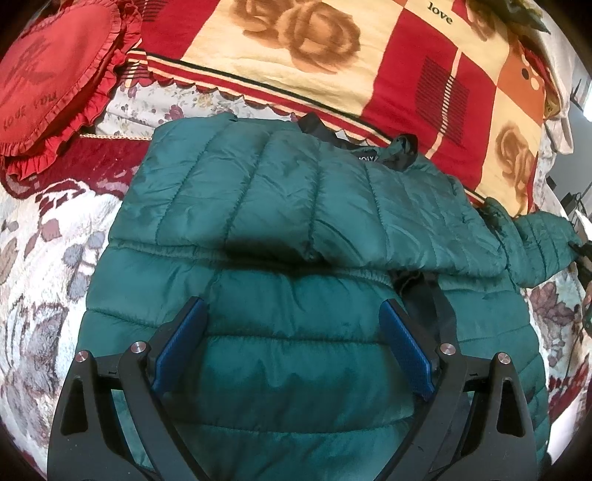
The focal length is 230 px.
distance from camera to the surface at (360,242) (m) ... 0.14
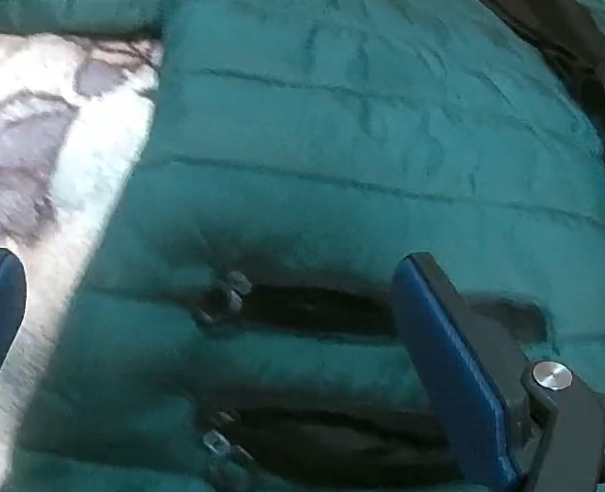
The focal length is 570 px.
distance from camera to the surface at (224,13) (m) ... 0.24
